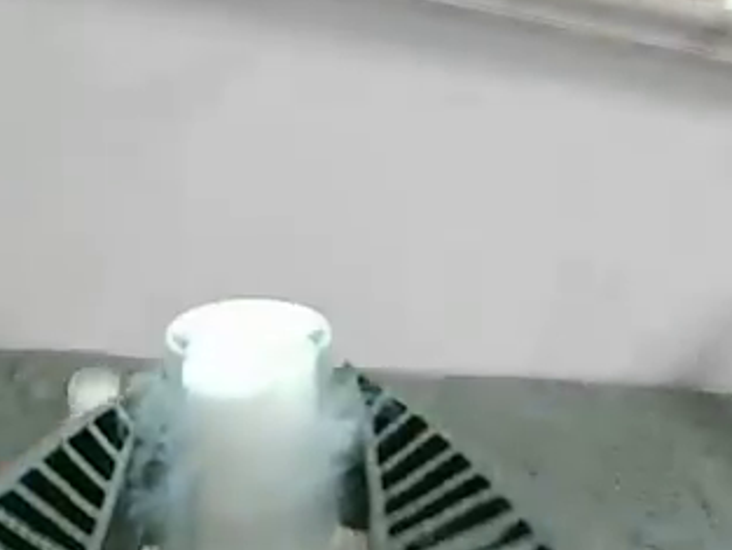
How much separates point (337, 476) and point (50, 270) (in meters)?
0.438

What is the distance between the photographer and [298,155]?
0.539 meters

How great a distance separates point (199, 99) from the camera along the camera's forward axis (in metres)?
0.499

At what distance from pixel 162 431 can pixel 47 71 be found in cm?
37.5

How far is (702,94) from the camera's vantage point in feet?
1.987

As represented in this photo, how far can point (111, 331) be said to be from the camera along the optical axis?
56.7cm

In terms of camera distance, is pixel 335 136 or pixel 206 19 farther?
pixel 335 136

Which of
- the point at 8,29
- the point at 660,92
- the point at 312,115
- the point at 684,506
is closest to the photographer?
the point at 8,29

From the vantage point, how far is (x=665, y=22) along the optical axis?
538 millimetres

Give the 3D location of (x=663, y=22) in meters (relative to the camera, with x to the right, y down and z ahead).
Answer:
(0.143, -0.123, 0.537)

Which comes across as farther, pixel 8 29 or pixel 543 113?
pixel 543 113

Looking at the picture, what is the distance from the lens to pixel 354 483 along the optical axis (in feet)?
0.401

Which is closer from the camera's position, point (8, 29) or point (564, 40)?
point (8, 29)

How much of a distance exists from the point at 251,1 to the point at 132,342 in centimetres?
20.7

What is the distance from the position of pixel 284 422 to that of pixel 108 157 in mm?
406

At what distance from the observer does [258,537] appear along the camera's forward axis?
0.121 metres

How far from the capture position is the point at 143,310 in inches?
22.31

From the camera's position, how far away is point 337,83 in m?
0.519

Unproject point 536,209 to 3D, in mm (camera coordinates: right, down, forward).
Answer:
(96, -37, 620)

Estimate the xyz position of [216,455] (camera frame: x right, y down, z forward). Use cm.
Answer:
(-1.7, 2.0, 11.9)

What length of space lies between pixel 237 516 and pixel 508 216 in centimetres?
50.9

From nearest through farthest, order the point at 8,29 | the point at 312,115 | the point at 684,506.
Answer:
the point at 8,29 < the point at 312,115 < the point at 684,506

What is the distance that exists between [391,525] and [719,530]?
0.596 m
